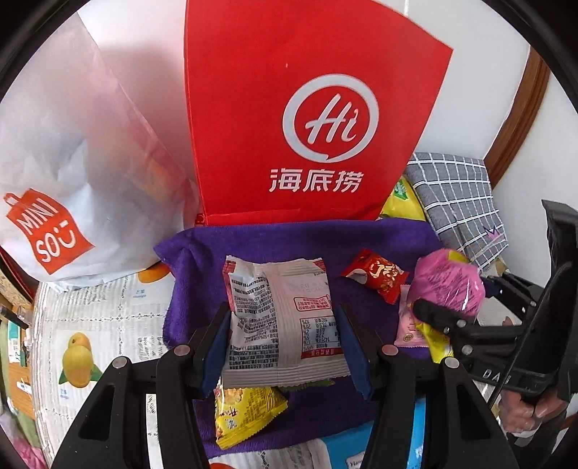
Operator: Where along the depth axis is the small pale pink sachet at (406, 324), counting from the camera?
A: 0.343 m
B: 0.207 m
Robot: B
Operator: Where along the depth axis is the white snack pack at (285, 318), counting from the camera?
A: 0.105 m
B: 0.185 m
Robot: A
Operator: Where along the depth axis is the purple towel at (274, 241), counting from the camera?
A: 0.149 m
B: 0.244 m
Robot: B
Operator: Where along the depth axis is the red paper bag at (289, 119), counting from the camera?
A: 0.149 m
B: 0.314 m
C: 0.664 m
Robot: A
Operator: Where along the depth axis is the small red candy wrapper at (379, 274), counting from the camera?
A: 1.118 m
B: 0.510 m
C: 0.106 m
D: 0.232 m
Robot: D
